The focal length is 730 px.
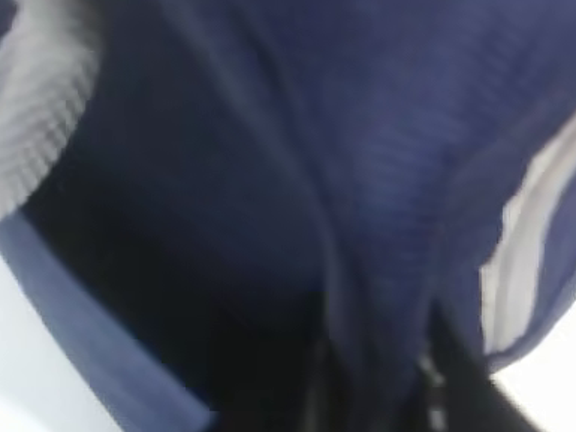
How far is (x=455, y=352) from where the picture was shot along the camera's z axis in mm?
95

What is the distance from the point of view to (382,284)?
0.110 metres

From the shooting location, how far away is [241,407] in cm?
8.5

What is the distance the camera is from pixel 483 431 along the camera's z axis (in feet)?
0.255

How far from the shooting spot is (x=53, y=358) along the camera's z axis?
26.9 cm

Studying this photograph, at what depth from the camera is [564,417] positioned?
0.293 meters

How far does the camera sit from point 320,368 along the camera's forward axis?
92mm

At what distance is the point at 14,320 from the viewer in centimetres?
27.0
